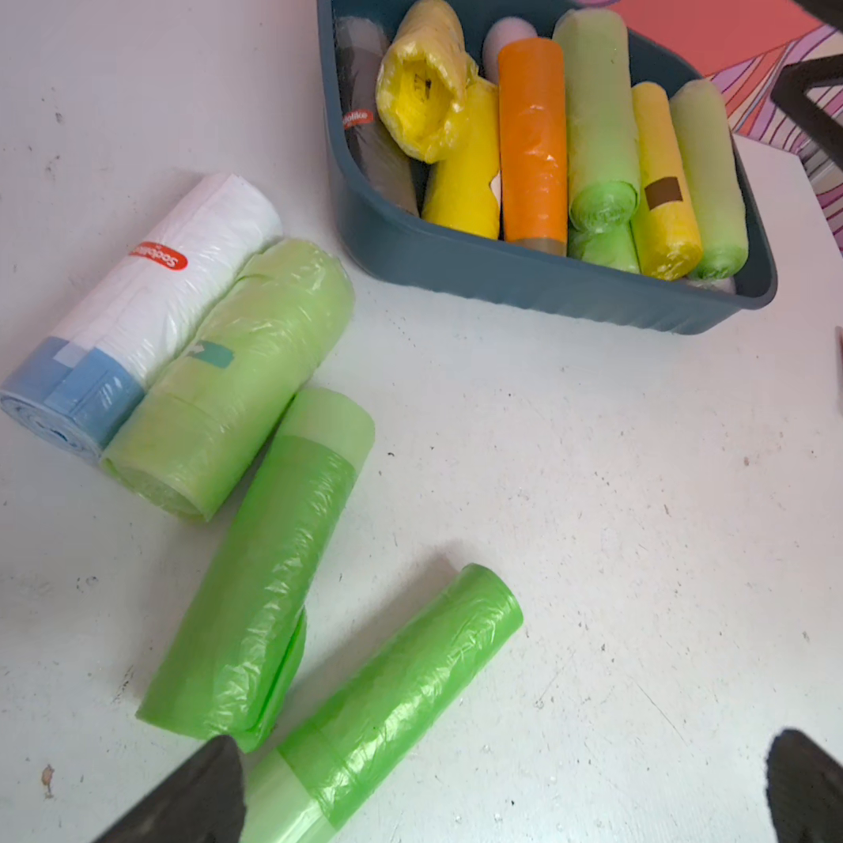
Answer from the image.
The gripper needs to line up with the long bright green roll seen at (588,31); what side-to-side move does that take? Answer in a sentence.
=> The lateral move that lines the hand up with the long bright green roll seen at (588,31) is 63 mm right.
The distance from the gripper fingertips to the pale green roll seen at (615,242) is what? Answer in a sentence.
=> The separation between the fingertips and the pale green roll seen at (615,242) measures 356 mm.
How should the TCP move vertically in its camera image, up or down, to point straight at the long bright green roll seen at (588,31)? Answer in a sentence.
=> In the gripper's camera frame, the direction toward the long bright green roll seen at (588,31) is up.
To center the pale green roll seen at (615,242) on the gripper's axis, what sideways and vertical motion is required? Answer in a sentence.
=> To line the gripper up with the pale green roll seen at (615,242) in its own frame, it should move 83 mm right and 50 mm up.
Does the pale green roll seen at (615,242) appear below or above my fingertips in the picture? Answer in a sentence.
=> In the picture, the pale green roll seen at (615,242) is above the fingertips.
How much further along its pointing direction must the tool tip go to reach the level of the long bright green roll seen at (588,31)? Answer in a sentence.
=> The gripper's remaining advance to be level with the long bright green roll seen at (588,31) is 404 mm.
